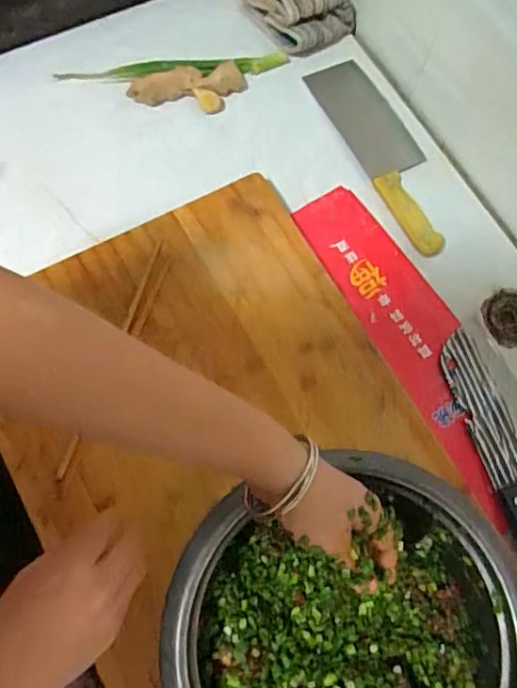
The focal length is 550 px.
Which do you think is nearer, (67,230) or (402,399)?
(402,399)

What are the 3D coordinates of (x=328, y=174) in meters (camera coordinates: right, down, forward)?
(0.084, -0.204, 0.667)

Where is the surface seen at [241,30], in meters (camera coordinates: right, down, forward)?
(-0.021, -0.398, 0.707)

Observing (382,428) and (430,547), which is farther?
(382,428)

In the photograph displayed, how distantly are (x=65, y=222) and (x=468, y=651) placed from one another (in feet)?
1.97

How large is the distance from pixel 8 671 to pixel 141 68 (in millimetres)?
653

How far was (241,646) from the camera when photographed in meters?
0.40

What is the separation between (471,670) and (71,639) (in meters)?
0.30

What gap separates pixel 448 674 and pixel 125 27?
79.7 centimetres

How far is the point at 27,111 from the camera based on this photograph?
69.5 cm

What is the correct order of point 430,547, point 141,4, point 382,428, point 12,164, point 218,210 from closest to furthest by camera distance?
1. point 430,547
2. point 382,428
3. point 218,210
4. point 12,164
5. point 141,4

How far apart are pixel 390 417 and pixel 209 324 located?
207 mm

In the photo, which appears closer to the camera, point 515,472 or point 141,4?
point 515,472

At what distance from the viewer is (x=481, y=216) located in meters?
0.67

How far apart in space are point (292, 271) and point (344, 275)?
0.07 m

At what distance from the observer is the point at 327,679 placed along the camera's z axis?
40.6 centimetres

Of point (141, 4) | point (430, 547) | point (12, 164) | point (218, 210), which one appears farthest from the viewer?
point (141, 4)

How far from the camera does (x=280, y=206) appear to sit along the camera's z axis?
632 mm

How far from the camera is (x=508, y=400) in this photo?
0.58 metres

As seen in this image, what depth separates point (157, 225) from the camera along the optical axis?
605 mm

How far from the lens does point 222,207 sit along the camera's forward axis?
611 millimetres

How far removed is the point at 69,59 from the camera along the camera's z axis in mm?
706

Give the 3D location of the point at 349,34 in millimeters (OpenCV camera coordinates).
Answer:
(119, -403, 724)
